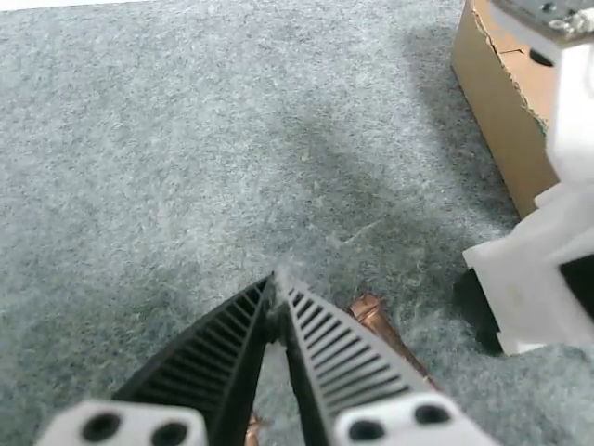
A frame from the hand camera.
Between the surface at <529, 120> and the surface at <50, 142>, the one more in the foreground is the surface at <529, 120>.
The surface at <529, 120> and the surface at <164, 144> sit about 0.210 meters from each other.
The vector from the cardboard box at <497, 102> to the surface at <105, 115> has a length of 0.248 meters.
